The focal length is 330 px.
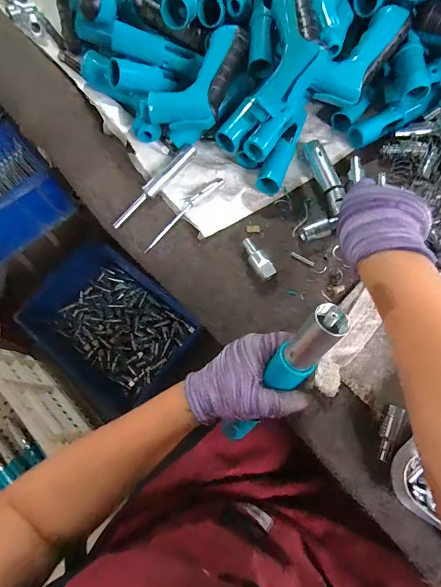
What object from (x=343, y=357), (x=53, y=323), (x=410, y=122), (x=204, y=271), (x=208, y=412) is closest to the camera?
(x=208, y=412)

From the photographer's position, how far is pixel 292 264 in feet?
1.23

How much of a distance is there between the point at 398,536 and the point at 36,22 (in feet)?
2.60

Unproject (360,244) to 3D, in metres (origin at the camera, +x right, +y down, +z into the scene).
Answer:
(0.121, -0.042, 0.283)

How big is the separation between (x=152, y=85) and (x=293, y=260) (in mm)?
269

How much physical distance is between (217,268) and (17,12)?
0.51m

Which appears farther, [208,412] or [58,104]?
[58,104]

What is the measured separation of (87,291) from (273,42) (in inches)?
31.28

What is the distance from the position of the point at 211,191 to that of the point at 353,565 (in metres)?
0.49

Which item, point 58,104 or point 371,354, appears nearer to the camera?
point 371,354

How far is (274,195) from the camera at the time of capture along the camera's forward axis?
1.318 feet

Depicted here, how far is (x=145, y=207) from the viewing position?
0.40 metres

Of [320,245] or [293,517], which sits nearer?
[320,245]

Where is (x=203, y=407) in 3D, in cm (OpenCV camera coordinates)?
(-1.5, 10.4, 30.2)

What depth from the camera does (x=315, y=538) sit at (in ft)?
1.42

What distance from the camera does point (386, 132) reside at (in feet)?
1.37

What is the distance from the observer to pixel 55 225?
769mm

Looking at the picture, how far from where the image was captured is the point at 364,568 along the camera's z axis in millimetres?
402

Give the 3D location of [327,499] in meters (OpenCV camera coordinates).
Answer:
(0.147, 0.282, 0.454)

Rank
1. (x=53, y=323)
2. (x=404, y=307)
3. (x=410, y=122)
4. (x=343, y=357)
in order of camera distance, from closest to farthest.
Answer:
(x=404, y=307), (x=343, y=357), (x=410, y=122), (x=53, y=323)

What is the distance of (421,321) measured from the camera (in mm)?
231

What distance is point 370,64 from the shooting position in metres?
0.36

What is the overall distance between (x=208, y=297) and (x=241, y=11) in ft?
1.11
